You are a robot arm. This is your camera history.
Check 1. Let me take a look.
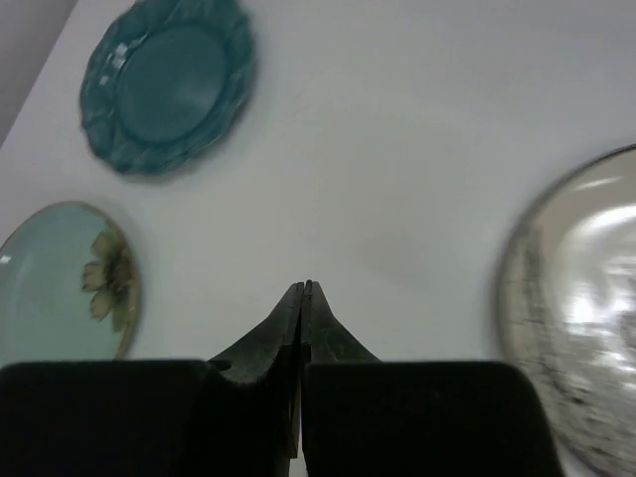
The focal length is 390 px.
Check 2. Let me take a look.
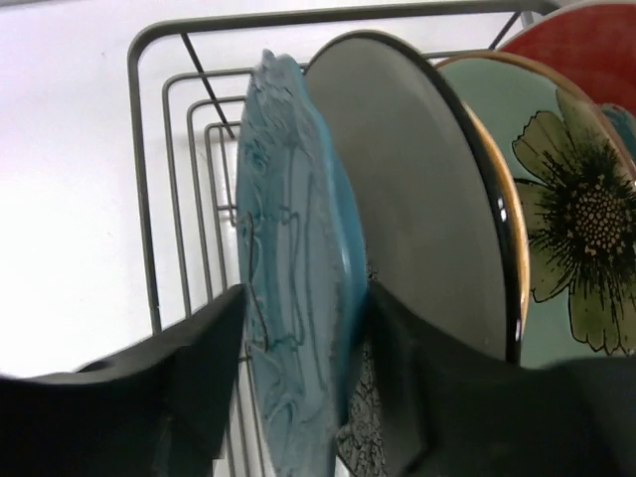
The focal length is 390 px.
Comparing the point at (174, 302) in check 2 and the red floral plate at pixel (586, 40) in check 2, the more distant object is the point at (174, 302) in check 2.
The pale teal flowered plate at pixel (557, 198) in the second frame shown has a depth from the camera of 163mm.
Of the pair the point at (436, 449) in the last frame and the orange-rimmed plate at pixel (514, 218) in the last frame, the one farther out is the orange-rimmed plate at pixel (514, 218) in the last frame.
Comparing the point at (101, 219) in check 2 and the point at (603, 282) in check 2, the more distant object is the point at (101, 219) in check 2.
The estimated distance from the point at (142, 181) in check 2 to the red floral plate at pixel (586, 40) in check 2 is 216mm.
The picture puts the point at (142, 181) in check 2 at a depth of 198mm.
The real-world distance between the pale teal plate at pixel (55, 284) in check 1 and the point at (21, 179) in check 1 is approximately 144mm.
